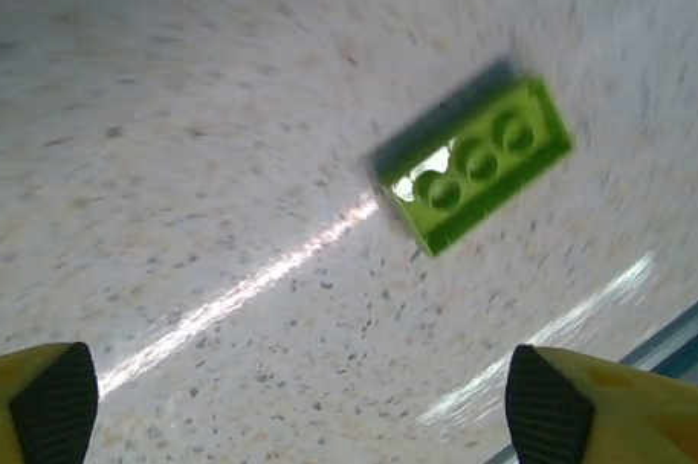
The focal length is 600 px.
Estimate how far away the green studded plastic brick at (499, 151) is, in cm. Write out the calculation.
True size ≈ 6.3 cm
Edge pixels: (404, 216), (557, 113)
Apparent size = √((557 − 404)² + (216 − 113)²) = 184 px
Distance from the camera = focal length × true size ÷ apparent size = 600 × 6.3 ÷ 184 = 20.5 cm
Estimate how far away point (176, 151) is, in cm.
18.0
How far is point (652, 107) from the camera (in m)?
0.23
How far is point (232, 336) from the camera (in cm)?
19.7
